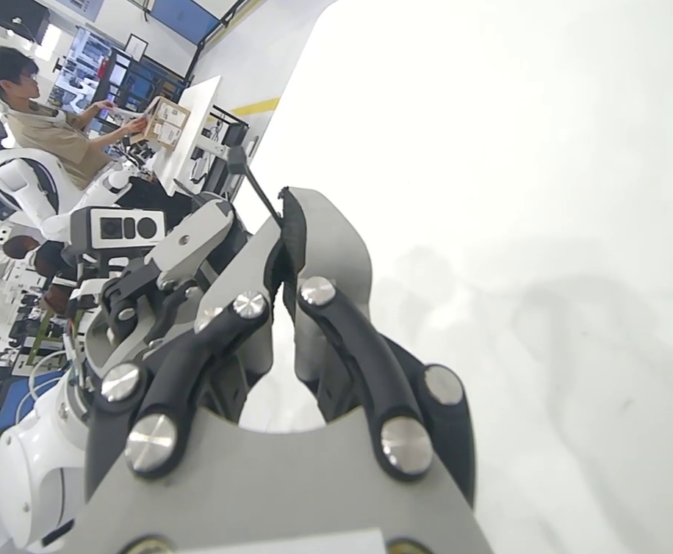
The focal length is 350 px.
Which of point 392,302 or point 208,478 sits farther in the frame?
point 392,302

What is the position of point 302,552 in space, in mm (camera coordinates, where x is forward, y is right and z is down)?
(56, -6, 39)

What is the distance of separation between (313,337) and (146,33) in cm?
507.8

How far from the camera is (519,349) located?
225mm

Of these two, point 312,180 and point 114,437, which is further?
point 312,180

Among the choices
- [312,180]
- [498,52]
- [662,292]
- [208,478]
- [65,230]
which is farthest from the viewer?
[65,230]

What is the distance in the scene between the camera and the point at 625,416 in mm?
190

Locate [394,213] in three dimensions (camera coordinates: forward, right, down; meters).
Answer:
(0.314, 0.055, -0.064)

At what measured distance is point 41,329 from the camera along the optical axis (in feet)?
10.10

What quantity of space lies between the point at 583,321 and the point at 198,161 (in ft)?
9.61

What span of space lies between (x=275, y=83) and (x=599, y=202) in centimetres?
243.9

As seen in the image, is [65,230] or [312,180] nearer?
[312,180]

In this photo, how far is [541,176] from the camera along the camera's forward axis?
9.18 inches

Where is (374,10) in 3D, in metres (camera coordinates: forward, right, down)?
(0.416, 0.058, -0.379)

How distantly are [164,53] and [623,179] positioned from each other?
500.5cm

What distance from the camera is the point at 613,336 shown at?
197mm

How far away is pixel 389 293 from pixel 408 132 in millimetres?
161

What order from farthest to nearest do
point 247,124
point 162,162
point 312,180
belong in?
point 247,124 → point 162,162 → point 312,180

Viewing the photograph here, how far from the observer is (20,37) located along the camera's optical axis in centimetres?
304.1

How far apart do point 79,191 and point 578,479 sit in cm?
171.1

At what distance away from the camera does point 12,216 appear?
50.33 inches

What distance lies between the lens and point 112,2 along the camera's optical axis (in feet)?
10.00

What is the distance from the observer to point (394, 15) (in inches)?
15.05
